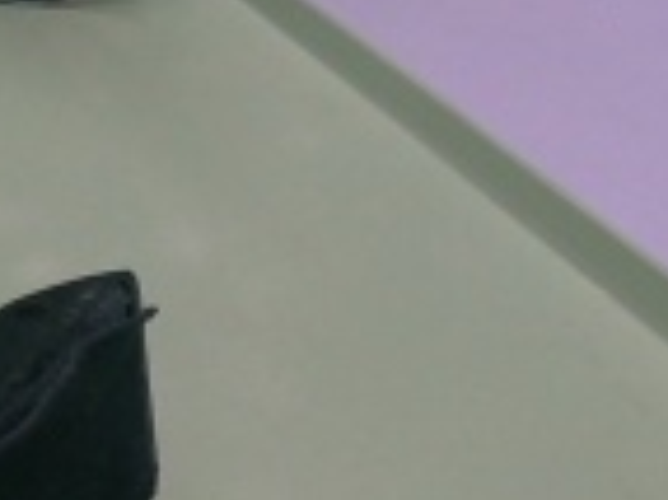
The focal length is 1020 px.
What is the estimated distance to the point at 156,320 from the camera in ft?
0.757

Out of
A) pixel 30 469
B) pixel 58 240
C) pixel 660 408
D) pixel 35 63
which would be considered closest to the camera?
pixel 30 469

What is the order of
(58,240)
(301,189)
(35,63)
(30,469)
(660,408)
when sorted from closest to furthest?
1. (30,469)
2. (660,408)
3. (58,240)
4. (301,189)
5. (35,63)

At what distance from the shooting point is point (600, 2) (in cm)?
41.3

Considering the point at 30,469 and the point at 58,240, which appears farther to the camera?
the point at 58,240

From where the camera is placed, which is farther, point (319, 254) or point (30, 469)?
point (319, 254)

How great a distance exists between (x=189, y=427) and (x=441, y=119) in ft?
0.426

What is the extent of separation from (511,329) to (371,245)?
1.71 inches

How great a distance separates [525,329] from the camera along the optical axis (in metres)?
0.236

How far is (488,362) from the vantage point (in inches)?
8.86

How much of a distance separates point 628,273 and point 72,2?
21.4 centimetres

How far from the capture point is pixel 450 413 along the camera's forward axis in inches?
8.36

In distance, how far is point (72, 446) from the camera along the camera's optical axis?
8.0cm

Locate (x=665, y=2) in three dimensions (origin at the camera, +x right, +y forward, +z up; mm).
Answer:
(143, 420, 107)

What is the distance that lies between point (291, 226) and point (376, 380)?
5.7cm

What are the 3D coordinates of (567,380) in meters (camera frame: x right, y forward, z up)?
(0.053, 0.222, -0.029)

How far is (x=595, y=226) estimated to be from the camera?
0.829 feet

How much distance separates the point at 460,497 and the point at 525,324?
56 mm

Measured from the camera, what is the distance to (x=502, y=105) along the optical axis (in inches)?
13.04

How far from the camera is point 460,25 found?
0.379 m

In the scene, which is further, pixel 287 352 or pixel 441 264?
pixel 441 264

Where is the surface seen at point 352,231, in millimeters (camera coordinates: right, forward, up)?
(6, 262, 5)

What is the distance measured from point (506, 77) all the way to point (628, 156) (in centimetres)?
5.8
